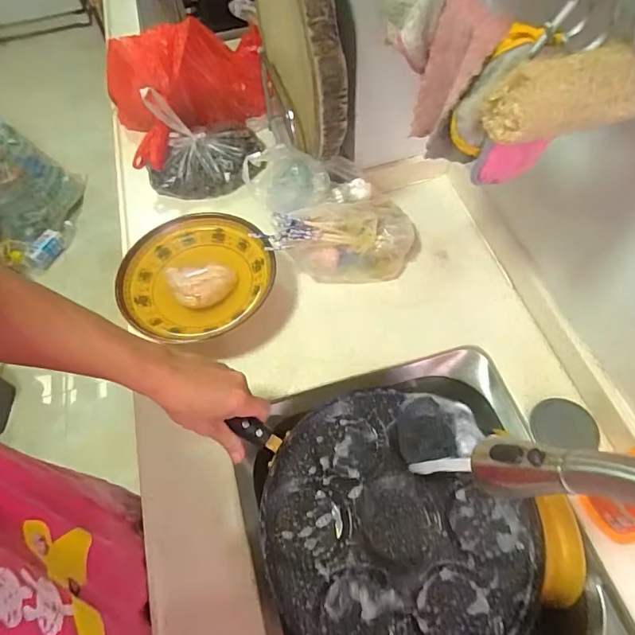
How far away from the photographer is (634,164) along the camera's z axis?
486 millimetres

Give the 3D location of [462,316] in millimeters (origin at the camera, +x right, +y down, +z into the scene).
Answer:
(226, -2, 709)

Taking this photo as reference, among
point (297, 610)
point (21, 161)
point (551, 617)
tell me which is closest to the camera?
point (297, 610)

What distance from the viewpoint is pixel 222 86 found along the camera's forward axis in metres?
0.928

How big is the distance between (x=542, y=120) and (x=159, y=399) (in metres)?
0.405

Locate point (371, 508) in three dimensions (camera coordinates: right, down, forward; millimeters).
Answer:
(62, 220, 522)

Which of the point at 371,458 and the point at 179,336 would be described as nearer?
the point at 371,458

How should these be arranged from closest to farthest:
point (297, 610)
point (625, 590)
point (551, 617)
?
point (297, 610) → point (625, 590) → point (551, 617)

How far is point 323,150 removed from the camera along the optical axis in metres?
0.676

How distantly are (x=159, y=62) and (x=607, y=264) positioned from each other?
79.7 centimetres

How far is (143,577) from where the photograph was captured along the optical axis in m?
0.535

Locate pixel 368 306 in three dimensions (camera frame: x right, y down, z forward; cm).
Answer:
(8.2, -1.7, 72.6)

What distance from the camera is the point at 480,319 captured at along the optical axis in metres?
0.704

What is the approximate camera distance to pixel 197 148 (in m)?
0.843

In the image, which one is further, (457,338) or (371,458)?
(457,338)

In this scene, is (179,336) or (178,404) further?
(179,336)

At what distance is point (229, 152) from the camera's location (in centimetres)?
87.4

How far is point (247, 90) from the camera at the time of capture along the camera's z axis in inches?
36.25

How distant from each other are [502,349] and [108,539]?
0.557 metres

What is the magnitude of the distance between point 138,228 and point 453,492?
2.347ft

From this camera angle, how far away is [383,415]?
569 millimetres

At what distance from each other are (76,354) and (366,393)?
0.331 m

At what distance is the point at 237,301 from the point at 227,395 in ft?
0.786
